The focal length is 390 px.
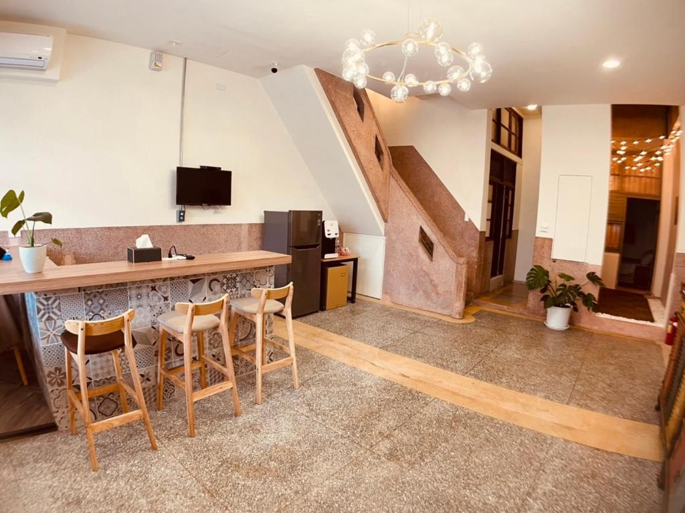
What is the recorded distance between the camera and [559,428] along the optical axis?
3037 mm

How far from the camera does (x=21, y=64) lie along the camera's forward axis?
137 inches

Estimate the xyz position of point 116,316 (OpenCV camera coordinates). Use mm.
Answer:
(-1663, 437, 2885)

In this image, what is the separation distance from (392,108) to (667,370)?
18.5 ft

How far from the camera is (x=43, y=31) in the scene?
3607 mm

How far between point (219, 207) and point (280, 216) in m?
0.80

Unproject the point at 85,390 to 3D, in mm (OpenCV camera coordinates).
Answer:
(-1536, 799, 2346)

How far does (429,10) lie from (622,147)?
19.8 ft

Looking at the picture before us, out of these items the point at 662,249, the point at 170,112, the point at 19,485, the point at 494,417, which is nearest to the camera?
the point at 19,485

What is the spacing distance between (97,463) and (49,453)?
38 centimetres

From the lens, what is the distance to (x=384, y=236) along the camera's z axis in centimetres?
638

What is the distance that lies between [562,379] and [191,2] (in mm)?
4807

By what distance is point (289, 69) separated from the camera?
4859 millimetres

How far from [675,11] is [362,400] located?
3.79 metres

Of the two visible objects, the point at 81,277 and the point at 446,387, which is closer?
the point at 81,277

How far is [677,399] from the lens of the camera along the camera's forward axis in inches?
106

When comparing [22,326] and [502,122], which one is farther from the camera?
[502,122]

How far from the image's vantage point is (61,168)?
3928 mm

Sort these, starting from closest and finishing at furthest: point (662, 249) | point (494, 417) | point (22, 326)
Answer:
point (494, 417), point (22, 326), point (662, 249)

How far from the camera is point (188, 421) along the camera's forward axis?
2748 millimetres

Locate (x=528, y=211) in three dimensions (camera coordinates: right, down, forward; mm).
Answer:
(3988, -974, 8406)

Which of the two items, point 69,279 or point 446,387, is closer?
point 69,279

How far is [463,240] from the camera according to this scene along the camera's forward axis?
667cm
